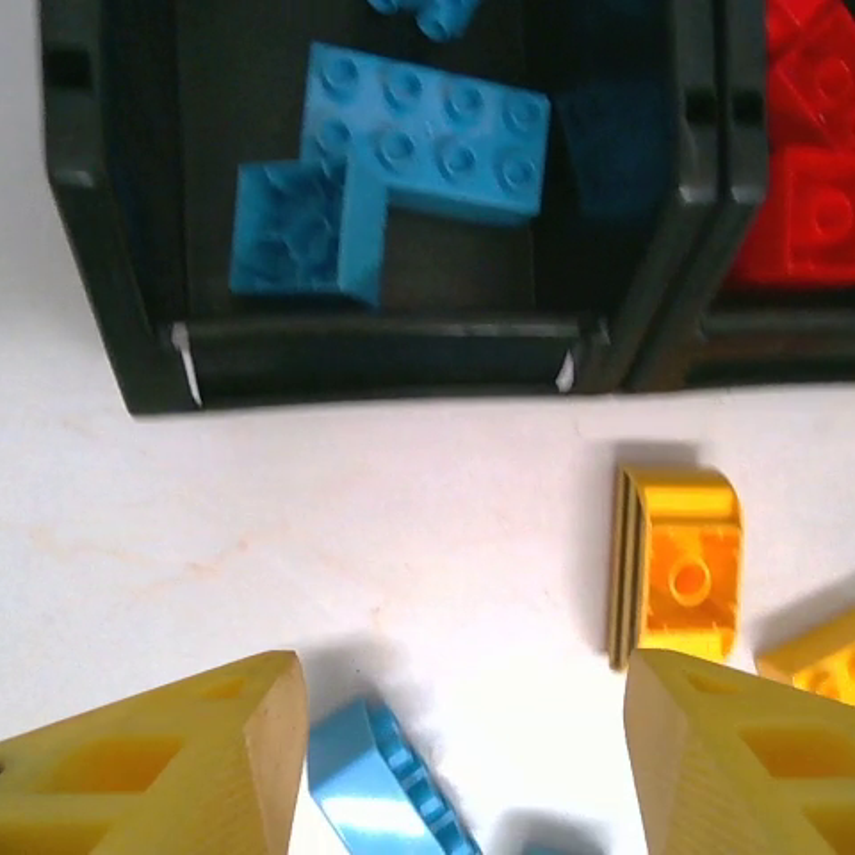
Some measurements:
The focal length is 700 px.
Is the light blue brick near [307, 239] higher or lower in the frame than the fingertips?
higher

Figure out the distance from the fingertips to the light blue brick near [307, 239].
0.118 m

